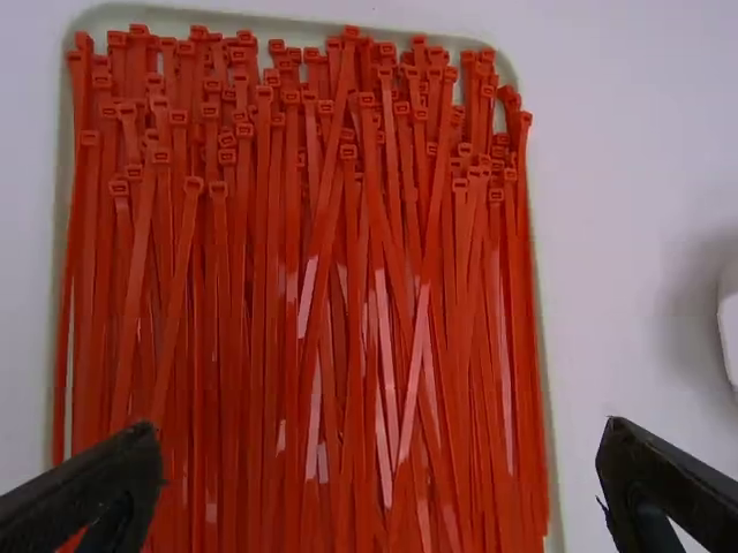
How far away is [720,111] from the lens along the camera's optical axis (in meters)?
0.344

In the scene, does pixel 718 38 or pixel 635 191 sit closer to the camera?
pixel 635 191

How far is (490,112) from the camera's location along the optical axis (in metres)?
0.288

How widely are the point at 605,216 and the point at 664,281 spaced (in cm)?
6.2

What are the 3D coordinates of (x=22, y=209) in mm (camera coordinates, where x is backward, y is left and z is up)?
(-225, 180, 36)

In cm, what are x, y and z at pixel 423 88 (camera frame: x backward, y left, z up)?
(-26.9, -2.7, 11.6)

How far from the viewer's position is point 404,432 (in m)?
0.238

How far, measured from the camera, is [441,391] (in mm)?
249

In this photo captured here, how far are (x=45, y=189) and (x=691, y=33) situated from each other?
1.493 ft

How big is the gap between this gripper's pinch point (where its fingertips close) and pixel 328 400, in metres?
0.144

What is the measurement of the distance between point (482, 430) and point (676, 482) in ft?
0.625

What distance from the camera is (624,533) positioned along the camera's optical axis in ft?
0.281

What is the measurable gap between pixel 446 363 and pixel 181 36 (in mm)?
235

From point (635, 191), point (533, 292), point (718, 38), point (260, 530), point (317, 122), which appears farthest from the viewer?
point (718, 38)

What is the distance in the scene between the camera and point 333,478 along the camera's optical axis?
23.0 cm

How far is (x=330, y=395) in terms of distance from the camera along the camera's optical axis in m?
0.234

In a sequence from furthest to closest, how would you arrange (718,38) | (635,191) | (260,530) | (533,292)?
(718,38) → (635,191) → (533,292) → (260,530)

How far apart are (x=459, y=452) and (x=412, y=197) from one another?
0.143 m

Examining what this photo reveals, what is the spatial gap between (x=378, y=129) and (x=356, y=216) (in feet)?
0.178

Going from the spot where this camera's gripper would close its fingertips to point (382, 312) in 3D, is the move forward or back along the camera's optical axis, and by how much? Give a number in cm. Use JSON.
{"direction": "forward", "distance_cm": 14.7}

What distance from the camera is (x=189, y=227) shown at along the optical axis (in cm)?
22.5

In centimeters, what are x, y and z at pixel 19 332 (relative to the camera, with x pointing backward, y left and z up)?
(-21.5, 17.4, -2.5)

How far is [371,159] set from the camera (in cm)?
24.9

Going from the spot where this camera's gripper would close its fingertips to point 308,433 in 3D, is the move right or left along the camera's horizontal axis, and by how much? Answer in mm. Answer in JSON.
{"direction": "left", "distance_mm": 36}

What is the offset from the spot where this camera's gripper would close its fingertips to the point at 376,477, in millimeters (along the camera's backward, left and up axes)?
(-140, 2, -69)

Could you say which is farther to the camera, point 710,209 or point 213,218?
point 710,209

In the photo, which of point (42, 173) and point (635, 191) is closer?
point (42, 173)
